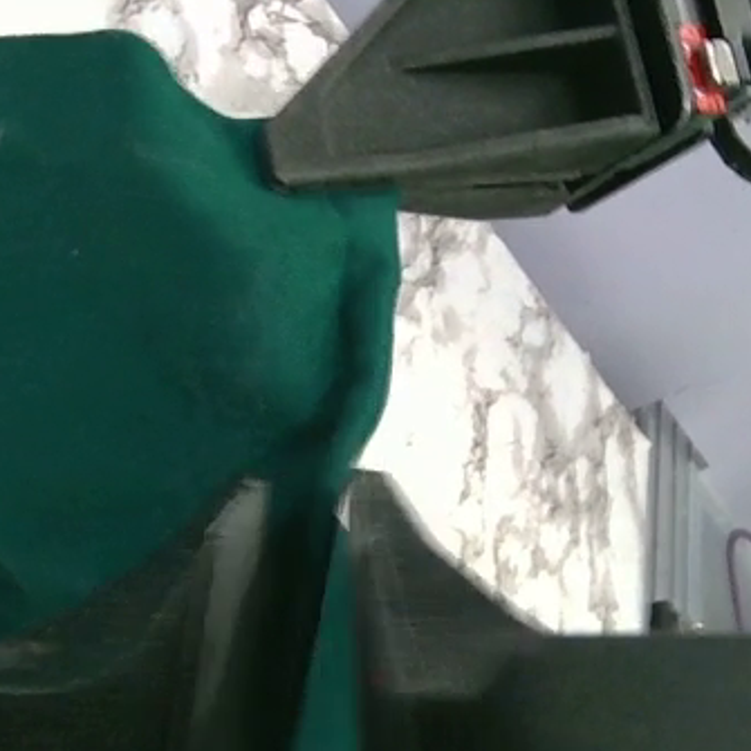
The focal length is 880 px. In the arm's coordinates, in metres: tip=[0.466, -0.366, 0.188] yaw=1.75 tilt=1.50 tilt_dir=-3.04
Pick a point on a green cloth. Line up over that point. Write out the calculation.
Green cloth: pixel (162, 330)
Spot straight below the gripper: (304, 490)
Offset right in the image ~ -0.025 m
Offset up in the image ~ 0.027 m
Image right, in the arm's axes = (cos(yaw), sin(yaw)) = (cos(1.75), sin(1.75)) = (-0.178, 0.984)
Image up, in the arm's axes = (-sin(yaw), cos(yaw)) = (-0.984, -0.178)
Move = offset right * image right + offset up * image up = -0.025 * (-0.178, 0.984) + 0.027 * (-0.984, -0.178) = (-0.022, -0.029) m
Target = tip + move = (0.466, -0.366) + (-0.022, -0.029) = (0.444, -0.395) m
Length of the move = sqrt((-0.022)**2 + (-0.029)**2) = 0.036 m
Lined up already (within 0.02 m)? 0.036 >= 0.02, so no
